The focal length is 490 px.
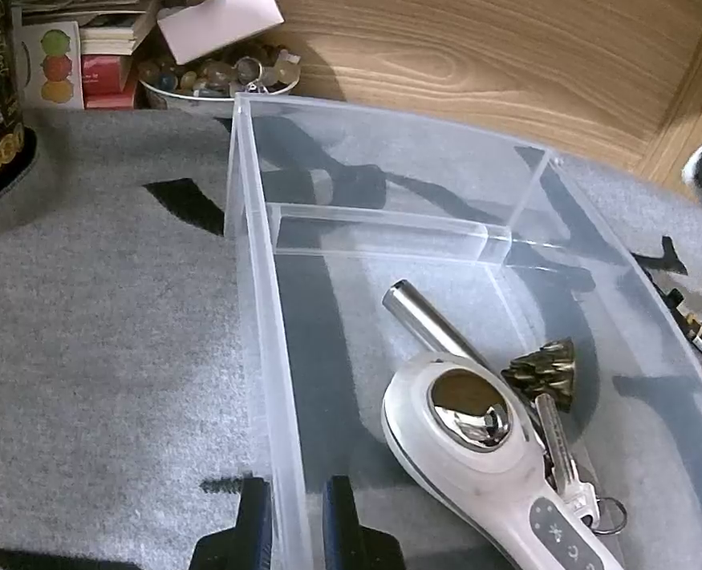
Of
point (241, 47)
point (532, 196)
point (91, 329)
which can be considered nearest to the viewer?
point (91, 329)

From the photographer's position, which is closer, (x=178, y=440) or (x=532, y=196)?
(x=178, y=440)

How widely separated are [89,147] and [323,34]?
0.205 m

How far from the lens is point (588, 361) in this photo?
0.199m

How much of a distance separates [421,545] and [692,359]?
0.119 m

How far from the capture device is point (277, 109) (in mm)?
194

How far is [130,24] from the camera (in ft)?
0.750

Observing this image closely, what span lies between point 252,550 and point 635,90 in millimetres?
550

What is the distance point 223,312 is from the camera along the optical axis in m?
0.200

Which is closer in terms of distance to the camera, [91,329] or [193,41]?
[91,329]

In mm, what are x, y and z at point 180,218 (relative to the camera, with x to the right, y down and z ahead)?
(-83, -35, 236)

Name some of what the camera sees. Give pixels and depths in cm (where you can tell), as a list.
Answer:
- bronze bell charm [553,369]: 19.1 cm
- silver metal cylinder [428,325]: 20.4 cm
- grey felt mat [77,397]: 15.6 cm
- clear plastic storage bin [257,299]

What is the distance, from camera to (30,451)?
0.445 ft

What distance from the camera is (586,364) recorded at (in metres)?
0.200

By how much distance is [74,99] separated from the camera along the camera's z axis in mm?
238

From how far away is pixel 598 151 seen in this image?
49.2 centimetres

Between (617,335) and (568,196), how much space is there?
0.237ft

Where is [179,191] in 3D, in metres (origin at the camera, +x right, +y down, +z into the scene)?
(-0.090, -0.052, 0.251)
